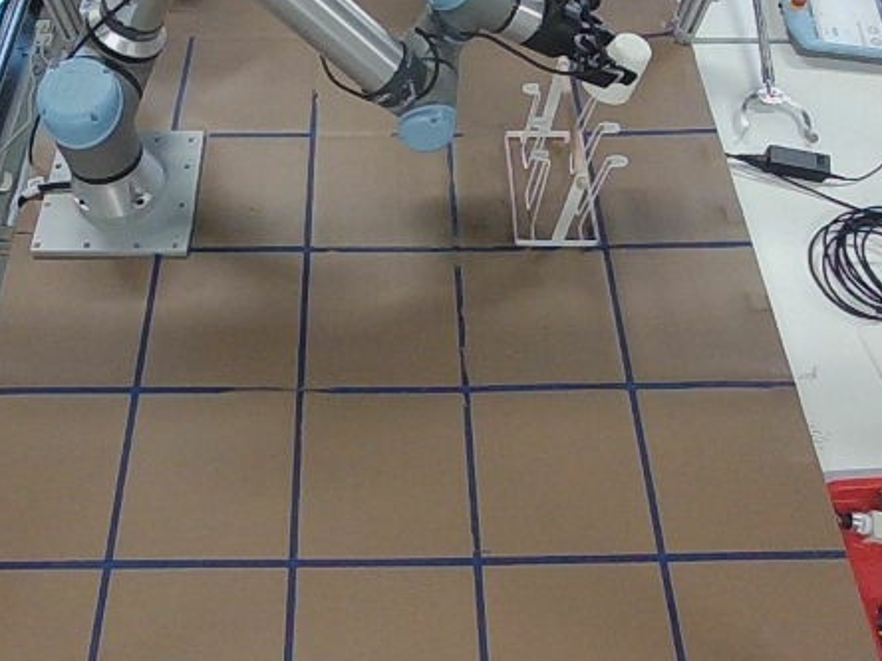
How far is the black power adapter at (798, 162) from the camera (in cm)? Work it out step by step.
Endpoints: (766, 157), (831, 166)
Real span ~ 11.7 cm
Span in the image = sqrt((831 - 766)**2 + (166 - 157)**2) = 66 px
Focal length ~ 730 px
Distance = focal length * real span / span in the image = 730 * 11.7 / 66 = 129.4 cm
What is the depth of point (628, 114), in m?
1.31
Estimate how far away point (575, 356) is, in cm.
108.3
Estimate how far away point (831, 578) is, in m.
0.93
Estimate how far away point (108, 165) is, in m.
1.10
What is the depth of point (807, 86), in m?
1.45
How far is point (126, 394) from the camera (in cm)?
106.0
